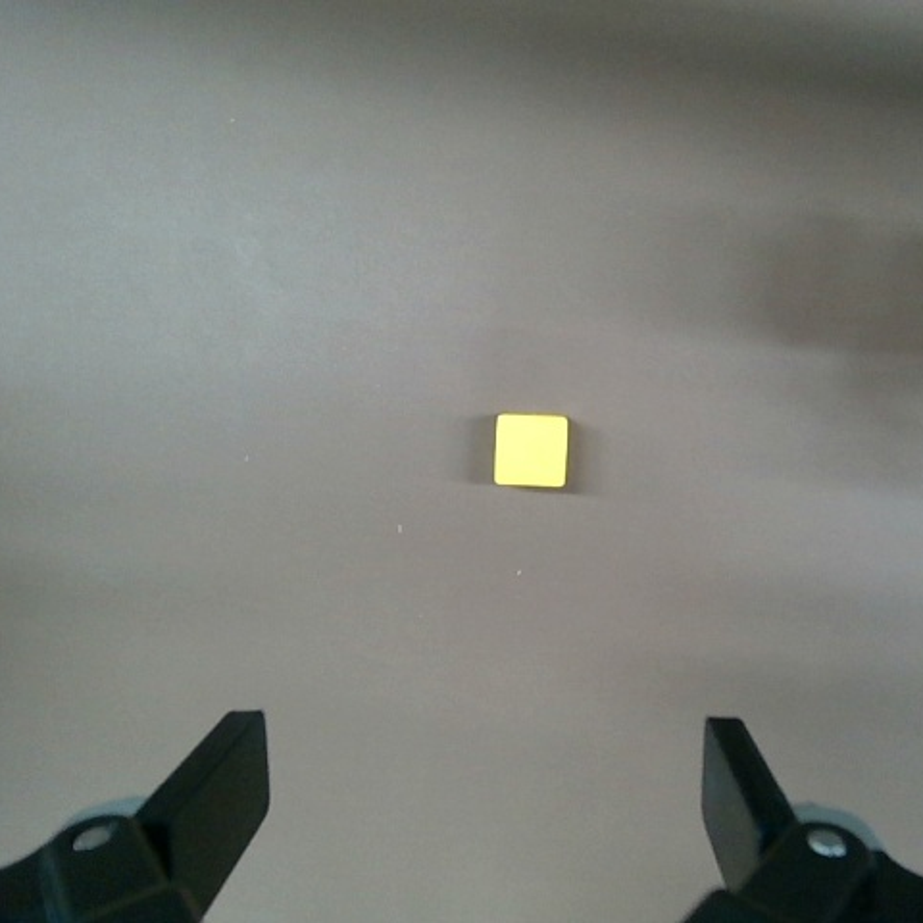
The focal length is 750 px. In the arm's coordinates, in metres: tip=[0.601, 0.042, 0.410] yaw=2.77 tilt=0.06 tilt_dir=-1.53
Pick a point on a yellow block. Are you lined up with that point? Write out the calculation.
Yellow block: at (529, 447)
Spot straight below the gripper: (535, 509)
Offset right in the picture ≈ -0.002 m
Offset up in the picture ≈ 0.050 m
Picture right, in the arm's axes = (cos(yaw), sin(yaw)) = (cos(2.77), sin(2.77)) = (-0.932, 0.363)
Picture up, in the arm's axes = (-sin(yaw), cos(yaw)) = (-0.363, -0.932)
Move = offset right × picture right + offset up × picture up = -0.002 × (-0.932, 0.363) + 0.050 × (-0.363, -0.932) = (-0.016, -0.047) m
Goal = tip + move = (0.601, 0.042) + (-0.016, -0.047) = (0.585, -0.005) m
Length of the move = √((-0.016)² + (-0.047)²) = 0.050 m
Lined up (within 0.02 m)? 0.050 ≥ 0.02, so no
